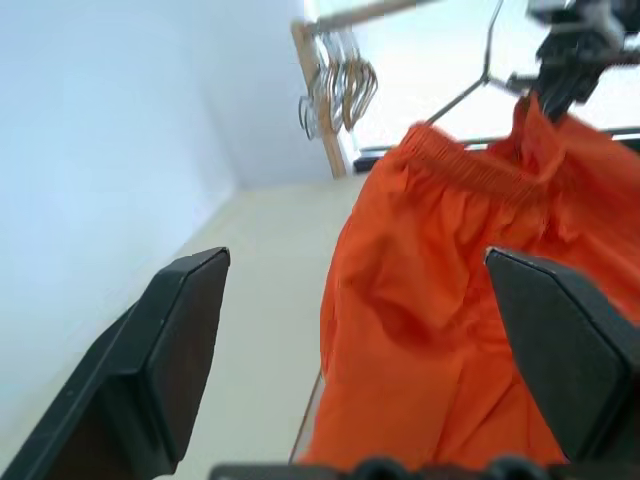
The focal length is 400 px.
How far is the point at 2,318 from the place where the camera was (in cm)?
49.4

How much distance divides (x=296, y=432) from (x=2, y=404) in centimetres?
39.3

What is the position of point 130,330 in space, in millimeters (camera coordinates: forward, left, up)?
(67, 32, -15)

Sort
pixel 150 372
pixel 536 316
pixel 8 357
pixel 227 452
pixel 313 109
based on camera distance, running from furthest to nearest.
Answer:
pixel 313 109, pixel 8 357, pixel 227 452, pixel 536 316, pixel 150 372

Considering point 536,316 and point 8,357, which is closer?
point 536,316

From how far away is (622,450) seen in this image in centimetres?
6.4

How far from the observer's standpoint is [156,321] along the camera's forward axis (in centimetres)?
6.8

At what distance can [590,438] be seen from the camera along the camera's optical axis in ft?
0.225

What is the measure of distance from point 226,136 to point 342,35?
38.2 centimetres

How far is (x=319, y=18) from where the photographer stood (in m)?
0.775

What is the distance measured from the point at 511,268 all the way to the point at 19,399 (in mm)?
623

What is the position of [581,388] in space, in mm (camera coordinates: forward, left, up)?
(70, -47, -27)

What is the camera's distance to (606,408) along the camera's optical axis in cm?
6.5

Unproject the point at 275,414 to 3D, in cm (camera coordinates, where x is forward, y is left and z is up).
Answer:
(38.3, 4.3, -16.9)

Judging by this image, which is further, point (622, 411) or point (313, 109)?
point (313, 109)

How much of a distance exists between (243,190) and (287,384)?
0.714 meters

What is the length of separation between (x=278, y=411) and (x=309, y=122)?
0.542 meters

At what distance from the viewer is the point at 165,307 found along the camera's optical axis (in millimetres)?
71

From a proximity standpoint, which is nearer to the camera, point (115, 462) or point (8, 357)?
point (115, 462)

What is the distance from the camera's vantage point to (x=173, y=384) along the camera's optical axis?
6.8 centimetres

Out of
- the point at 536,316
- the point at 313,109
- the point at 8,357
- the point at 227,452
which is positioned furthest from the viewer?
the point at 313,109

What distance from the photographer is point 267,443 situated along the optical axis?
1.172 feet
